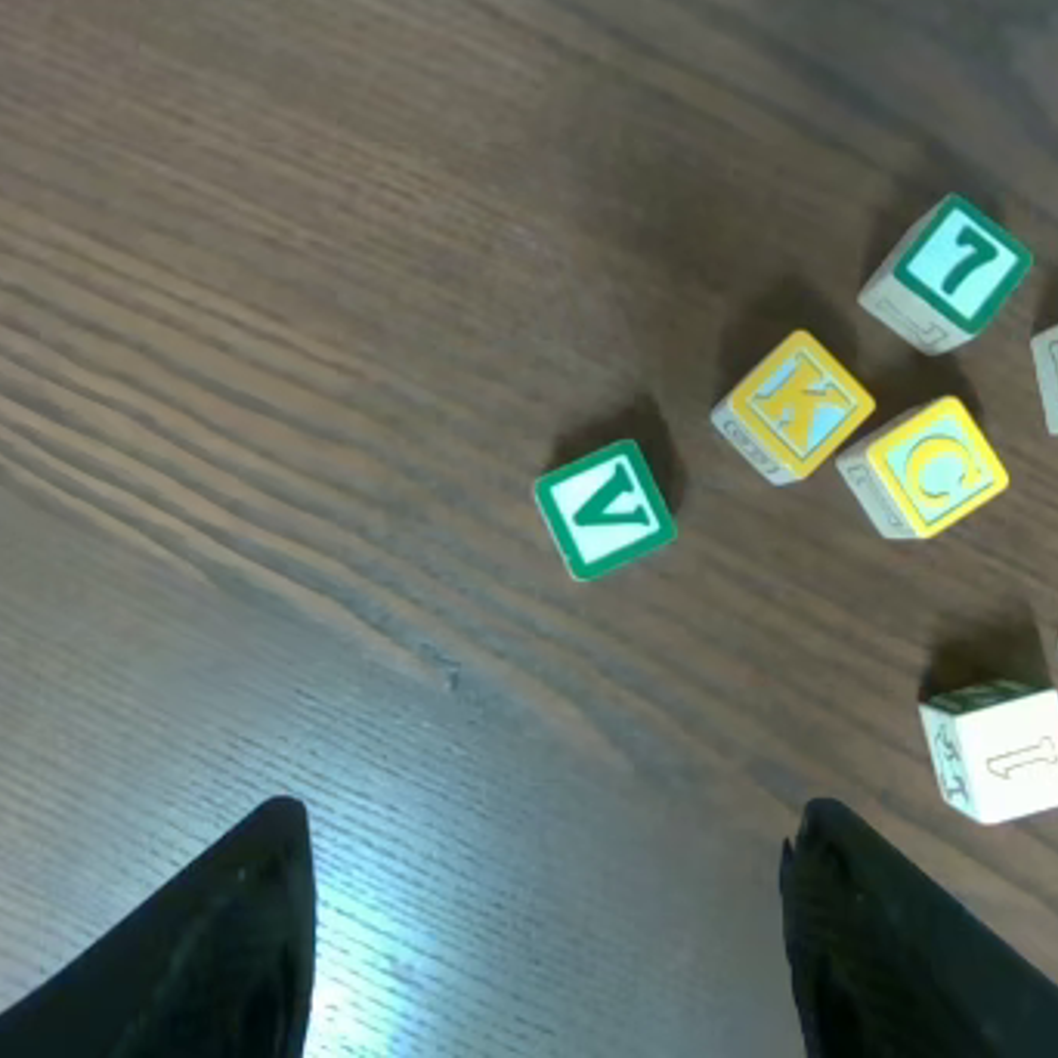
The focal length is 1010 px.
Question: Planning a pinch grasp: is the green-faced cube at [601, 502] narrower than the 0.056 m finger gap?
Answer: Yes

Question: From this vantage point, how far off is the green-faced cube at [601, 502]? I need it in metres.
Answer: 0.269 m

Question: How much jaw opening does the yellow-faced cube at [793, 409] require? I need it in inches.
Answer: 1.3 in

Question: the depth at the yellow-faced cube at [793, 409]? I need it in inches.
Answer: 10.7 in

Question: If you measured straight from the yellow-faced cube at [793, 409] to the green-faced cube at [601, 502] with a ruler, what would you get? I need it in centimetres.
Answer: 5.8 cm

